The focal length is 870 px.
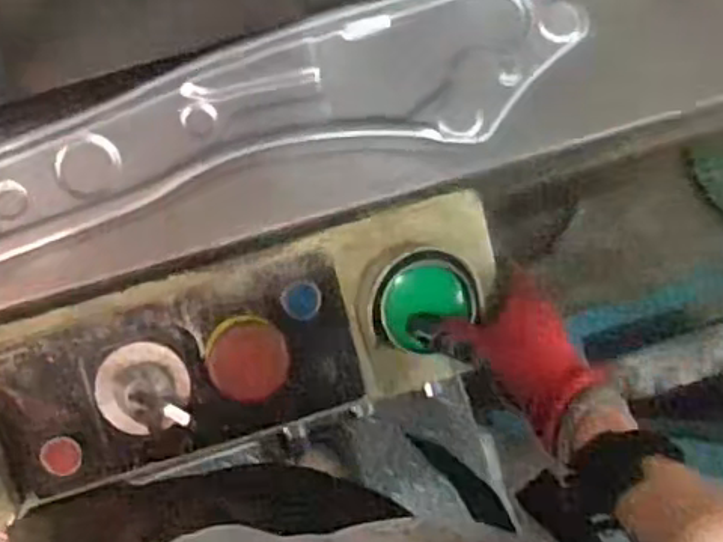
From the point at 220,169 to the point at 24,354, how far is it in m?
0.195

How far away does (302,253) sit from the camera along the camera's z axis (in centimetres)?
64.3

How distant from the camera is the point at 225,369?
616mm

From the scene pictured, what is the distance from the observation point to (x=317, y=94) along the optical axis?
24.17 inches

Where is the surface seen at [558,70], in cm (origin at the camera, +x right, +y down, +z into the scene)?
(21.1, -21.8, 98.3)

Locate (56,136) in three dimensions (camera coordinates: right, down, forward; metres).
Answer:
(-0.209, -0.093, 0.581)

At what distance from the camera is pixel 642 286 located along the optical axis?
179.7 cm

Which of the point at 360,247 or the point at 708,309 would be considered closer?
the point at 360,247

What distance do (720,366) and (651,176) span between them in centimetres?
39.3

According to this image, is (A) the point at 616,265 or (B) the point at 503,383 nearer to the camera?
(B) the point at 503,383

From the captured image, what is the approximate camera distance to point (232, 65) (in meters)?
0.601

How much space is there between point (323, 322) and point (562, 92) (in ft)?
1.595

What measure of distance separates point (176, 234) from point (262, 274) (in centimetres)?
7.0

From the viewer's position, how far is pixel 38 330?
0.606 m

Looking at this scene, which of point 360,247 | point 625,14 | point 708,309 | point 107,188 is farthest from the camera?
point 708,309

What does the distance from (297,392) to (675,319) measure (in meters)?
1.298

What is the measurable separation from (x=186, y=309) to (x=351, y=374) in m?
0.135

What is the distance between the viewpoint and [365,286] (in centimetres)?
65.4

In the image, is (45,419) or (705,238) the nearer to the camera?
(45,419)

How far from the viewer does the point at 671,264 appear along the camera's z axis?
5.873 ft

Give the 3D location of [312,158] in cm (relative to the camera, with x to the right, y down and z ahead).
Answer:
(-3.6, -8.1, 63.6)

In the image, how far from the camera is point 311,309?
648mm

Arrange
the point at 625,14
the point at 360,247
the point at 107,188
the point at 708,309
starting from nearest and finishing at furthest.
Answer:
1. the point at 107,188
2. the point at 360,247
3. the point at 625,14
4. the point at 708,309
